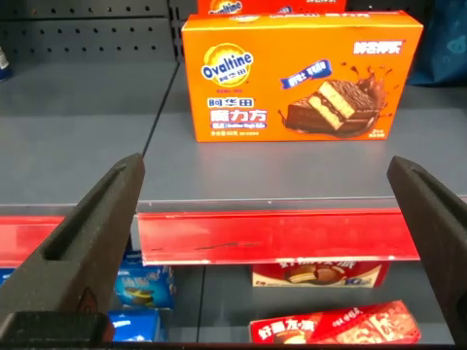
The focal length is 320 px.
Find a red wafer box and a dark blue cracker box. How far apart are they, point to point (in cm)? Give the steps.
Red wafer box: at (379, 324), depth ≈ 47.8 cm
Dark blue cracker box: at (137, 325), depth ≈ 46.7 cm
Offset in the image plane ≈ 36.3 cm
Depth offset = 47.8 - 46.7 = 1.1 cm
Total distance = sqrt(offset in the image plane^2 + depth offset^2) = sqrt(36.3^2 + 1.1^2) = 36.3 cm
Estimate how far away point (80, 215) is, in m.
0.087
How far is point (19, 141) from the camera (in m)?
0.309
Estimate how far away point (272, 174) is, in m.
0.262
